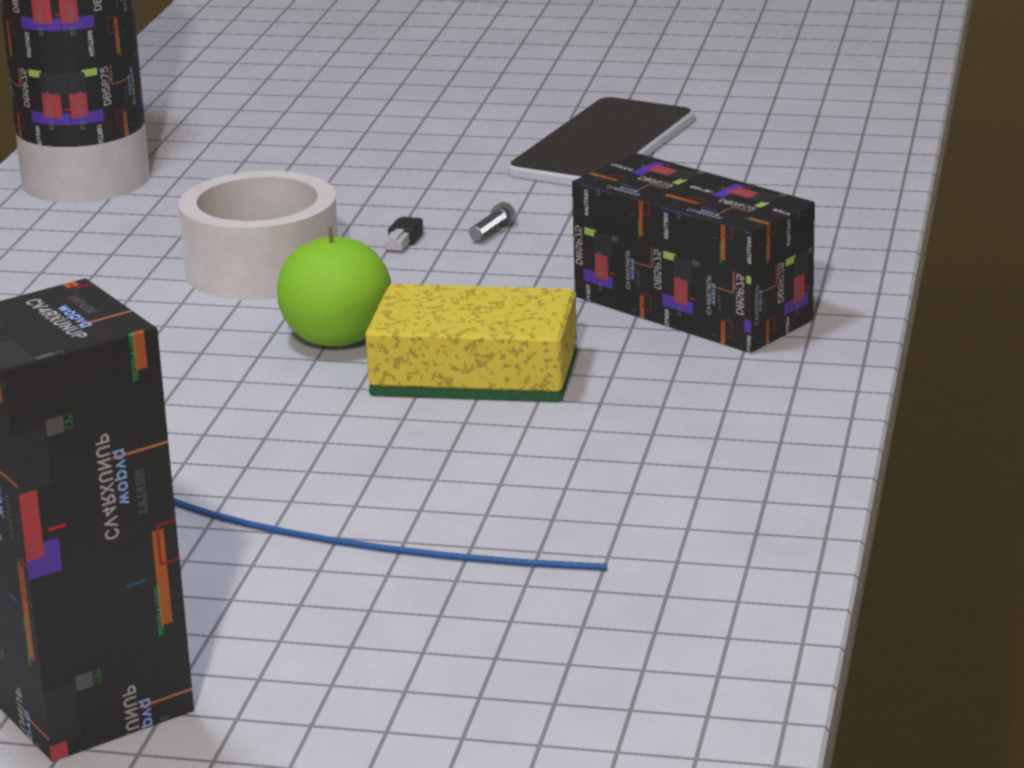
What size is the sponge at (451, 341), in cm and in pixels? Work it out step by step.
Physical size ≈ 12.1 cm
Opposite edges: (366, 339), (576, 345)
Size in the image = sqrt((576 - 366)^2 + (345 - 339)^2) = 210 px
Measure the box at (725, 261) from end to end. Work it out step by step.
Physical size ≈ 15.1 cm
Opposite edges: (573, 220), (813, 285)
Size in the image = sqrt((813 - 573)^2 + (285 - 220)^2) = 249 px
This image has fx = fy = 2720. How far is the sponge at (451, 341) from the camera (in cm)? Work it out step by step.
Depth = focal length * physical size / size in the image = 2720 * 12.1 / 210 = 156.7 cm
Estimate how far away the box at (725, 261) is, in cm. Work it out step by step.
Depth = focal length * physical size / size in the image = 2720 * 15.1 / 249 = 164.9 cm
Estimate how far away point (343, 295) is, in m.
1.574
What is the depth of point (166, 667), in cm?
122.8
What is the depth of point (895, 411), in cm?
155.9
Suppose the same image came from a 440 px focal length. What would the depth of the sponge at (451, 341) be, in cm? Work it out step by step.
Depth = focal length * physical size / size in the image = 440 * 12.1 / 210 = 25.4 cm
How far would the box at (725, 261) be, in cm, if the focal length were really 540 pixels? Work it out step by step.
Depth = focal length * physical size / size in the image = 540 * 15.1 / 249 = 32.7 cm
